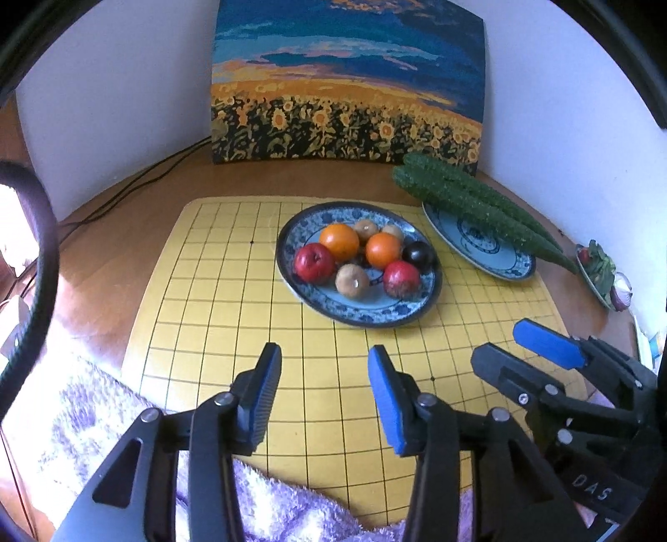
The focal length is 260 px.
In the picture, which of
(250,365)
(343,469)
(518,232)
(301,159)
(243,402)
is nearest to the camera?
(243,402)

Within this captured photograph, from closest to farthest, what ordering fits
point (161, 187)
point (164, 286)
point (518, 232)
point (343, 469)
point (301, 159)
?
point (343, 469), point (164, 286), point (518, 232), point (161, 187), point (301, 159)

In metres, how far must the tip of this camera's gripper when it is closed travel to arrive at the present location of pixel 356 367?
0.050

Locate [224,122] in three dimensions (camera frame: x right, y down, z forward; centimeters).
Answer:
(-14.4, -23.8, 30.1)

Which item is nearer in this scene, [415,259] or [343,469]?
[343,469]

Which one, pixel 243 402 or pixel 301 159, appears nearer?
pixel 243 402

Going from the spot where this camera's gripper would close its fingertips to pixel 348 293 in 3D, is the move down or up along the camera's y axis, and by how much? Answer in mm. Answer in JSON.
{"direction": "up", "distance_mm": 28}

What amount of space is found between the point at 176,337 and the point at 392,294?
0.555 feet

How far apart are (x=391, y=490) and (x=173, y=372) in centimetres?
16.5

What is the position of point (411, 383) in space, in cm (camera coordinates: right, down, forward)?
(3.3, 3.8, 8.7)

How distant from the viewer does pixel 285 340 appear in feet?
0.577

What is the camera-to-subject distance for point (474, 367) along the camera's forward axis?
0.108 meters

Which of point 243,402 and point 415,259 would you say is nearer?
point 243,402

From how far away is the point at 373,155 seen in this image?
14.72 inches

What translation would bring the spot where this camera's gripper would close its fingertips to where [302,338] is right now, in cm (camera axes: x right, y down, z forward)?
(-1.5, 0.4, 4.8)

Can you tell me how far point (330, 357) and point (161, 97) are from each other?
450 millimetres

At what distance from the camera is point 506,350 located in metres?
0.186

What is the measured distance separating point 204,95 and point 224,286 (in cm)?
35.7

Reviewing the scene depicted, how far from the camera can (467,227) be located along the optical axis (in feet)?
0.939

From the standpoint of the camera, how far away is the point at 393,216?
0.258 meters

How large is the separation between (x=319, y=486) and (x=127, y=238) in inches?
11.89

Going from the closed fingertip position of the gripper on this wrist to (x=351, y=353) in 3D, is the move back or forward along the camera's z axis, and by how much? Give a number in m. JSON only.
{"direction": "forward", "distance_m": 0.045}

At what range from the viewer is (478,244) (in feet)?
0.878

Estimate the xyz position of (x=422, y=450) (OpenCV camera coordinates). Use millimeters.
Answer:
(28, 46, 56)

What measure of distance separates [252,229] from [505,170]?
21.78 inches

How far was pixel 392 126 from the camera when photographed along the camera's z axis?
1.147 ft

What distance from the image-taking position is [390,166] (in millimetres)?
385
